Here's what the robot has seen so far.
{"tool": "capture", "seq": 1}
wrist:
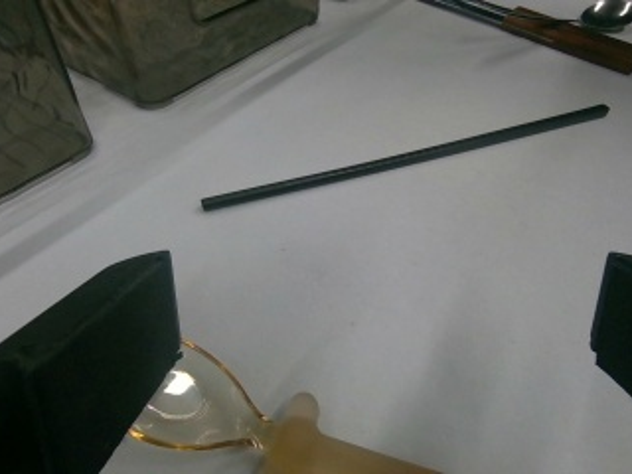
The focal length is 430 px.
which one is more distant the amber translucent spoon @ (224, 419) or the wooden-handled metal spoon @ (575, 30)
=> wooden-handled metal spoon
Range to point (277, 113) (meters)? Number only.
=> 0.225
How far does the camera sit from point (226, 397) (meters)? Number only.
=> 0.130
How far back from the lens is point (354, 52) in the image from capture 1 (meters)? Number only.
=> 0.274
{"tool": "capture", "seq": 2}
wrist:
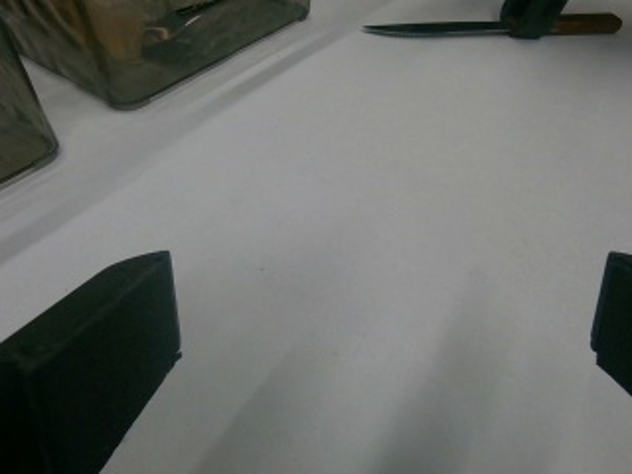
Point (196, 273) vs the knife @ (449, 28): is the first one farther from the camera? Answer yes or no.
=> no
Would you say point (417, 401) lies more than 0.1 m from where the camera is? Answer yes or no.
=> yes
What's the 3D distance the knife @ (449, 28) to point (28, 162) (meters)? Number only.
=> 0.255
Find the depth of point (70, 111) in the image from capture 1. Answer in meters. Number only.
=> 0.180
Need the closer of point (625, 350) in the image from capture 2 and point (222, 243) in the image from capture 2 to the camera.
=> point (625, 350) in the image from capture 2
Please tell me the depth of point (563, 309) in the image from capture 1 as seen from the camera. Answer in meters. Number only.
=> 0.158
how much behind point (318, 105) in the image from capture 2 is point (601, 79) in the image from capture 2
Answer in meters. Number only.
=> 0.045
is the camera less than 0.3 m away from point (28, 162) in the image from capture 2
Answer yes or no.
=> yes
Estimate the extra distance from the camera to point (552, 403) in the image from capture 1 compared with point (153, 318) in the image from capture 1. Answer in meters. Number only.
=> 0.058
